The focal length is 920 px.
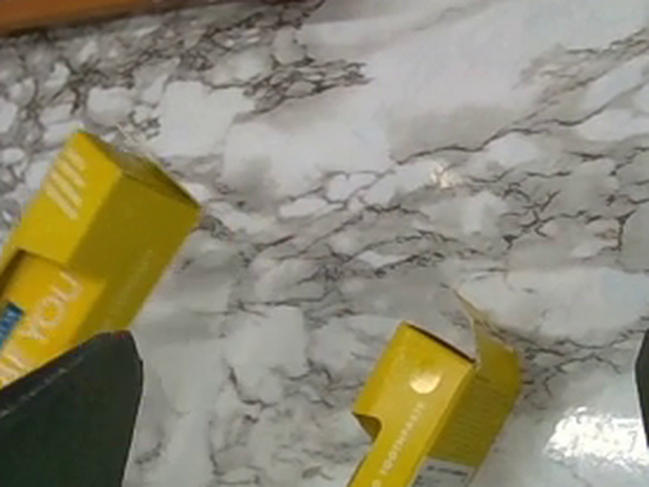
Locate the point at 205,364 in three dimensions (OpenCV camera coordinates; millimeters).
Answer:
(-49, 50, 390)

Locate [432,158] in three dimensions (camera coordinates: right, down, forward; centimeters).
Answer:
(4.2, -3.3, 35.7)

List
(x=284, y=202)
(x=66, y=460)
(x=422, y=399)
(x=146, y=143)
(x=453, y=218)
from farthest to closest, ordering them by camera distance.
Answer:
(x=146, y=143) > (x=284, y=202) > (x=453, y=218) > (x=422, y=399) > (x=66, y=460)

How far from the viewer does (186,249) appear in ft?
1.378

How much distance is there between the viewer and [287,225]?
15.32 inches

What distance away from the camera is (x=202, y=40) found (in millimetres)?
466

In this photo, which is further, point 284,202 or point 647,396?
point 284,202

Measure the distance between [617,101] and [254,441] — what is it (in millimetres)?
187

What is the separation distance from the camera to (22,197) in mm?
510

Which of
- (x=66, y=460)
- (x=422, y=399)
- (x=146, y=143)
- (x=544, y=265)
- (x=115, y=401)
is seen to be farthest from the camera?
(x=146, y=143)

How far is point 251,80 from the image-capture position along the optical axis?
1.423 feet

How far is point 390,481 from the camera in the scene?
27.7 cm

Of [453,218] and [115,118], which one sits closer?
[453,218]

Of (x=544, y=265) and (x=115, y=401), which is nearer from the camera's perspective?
(x=115, y=401)

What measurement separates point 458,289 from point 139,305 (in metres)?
0.110

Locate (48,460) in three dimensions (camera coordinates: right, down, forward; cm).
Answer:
(-3.4, 2.7, 11.8)

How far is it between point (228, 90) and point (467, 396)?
0.222m

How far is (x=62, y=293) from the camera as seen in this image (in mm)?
301

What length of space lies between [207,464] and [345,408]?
0.067m

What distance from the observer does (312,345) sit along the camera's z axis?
36.0 centimetres

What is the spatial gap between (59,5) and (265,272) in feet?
0.723

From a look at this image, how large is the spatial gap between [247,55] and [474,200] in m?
0.157

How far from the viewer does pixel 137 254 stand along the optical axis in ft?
0.983
